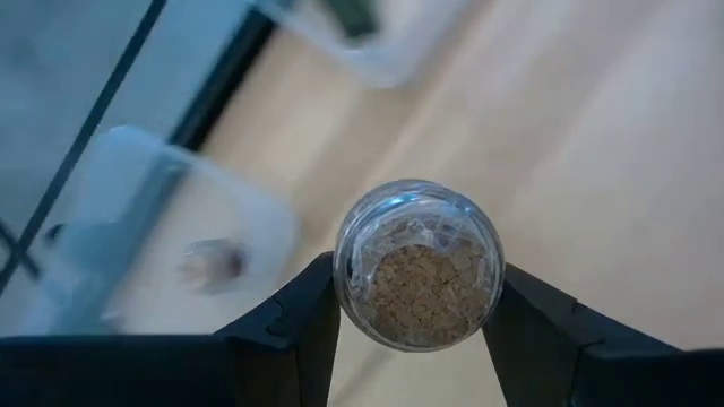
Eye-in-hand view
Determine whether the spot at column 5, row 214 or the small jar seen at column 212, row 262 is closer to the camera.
the small jar seen at column 212, row 262
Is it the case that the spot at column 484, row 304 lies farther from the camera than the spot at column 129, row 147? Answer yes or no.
no
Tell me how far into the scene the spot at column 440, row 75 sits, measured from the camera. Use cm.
27.1 cm
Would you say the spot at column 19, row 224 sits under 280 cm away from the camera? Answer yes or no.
yes
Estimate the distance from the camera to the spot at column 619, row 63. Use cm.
23.7 cm
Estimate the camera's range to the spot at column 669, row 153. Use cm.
22.6 cm
